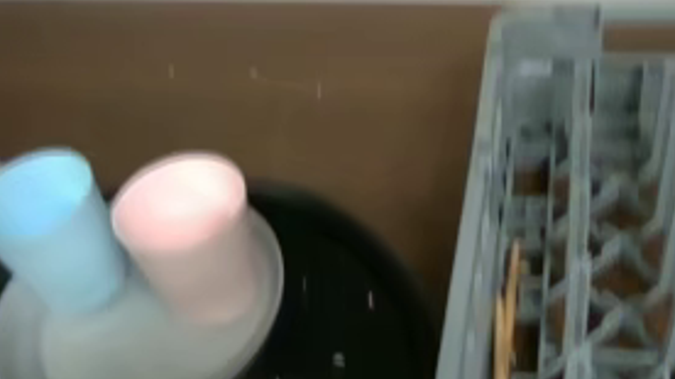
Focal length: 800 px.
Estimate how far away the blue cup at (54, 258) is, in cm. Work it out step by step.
Real size: about 10.1 cm
Edges: (14, 162), (77, 311)
Apparent size = sqrt((77 - 14)^2 + (311 - 162)^2) = 162 px
Depth = focal length * real size / apparent size = 800 * 10.1 / 162 = 49.9 cm
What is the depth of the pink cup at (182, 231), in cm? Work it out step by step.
Real size: about 10.2 cm
Edges: (171, 155), (196, 322)
Apparent size = sqrt((196 - 171)^2 + (322 - 155)^2) = 169 px
Depth = focal length * real size / apparent size = 800 * 10.2 / 169 = 48.3 cm
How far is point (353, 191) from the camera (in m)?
0.58
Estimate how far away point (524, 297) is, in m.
0.47
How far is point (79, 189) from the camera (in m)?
0.49
